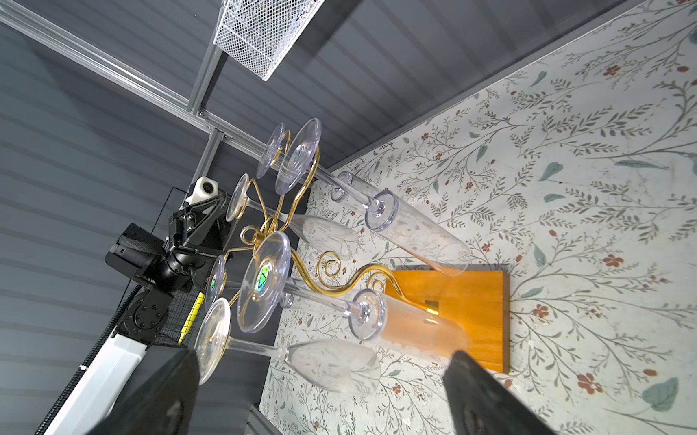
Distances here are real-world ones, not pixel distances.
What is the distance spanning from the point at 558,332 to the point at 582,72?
347 millimetres

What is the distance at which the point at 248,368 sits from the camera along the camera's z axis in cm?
82.7

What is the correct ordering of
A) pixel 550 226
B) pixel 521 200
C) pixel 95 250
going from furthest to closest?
1. pixel 95 250
2. pixel 521 200
3. pixel 550 226

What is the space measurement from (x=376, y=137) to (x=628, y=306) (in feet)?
2.052

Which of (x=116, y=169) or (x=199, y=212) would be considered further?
(x=116, y=169)

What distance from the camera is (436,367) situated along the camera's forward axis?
0.440 meters

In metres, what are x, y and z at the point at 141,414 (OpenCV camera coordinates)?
(-0.050, 0.045, 0.063)

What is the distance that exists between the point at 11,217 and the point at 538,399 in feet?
3.318

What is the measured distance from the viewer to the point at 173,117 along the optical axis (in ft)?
2.603

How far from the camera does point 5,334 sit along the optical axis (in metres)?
0.514

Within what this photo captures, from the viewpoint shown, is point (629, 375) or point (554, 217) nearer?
point (629, 375)

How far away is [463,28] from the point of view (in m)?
0.503

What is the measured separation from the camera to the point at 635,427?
0.285 m

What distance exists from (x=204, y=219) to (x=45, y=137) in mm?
591

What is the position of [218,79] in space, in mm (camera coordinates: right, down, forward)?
(-349, -348, 694)

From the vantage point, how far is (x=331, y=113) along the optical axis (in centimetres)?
75.3

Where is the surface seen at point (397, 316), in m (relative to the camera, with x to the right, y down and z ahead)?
(0.043, 0.085, 0.259)

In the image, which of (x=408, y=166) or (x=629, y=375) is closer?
(x=629, y=375)

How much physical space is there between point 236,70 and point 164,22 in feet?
0.567

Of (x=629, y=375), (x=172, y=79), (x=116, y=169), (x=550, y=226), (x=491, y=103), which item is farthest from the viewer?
(x=172, y=79)

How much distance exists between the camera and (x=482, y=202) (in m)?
0.477

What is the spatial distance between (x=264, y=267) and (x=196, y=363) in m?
0.116

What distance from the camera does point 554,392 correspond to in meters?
0.334
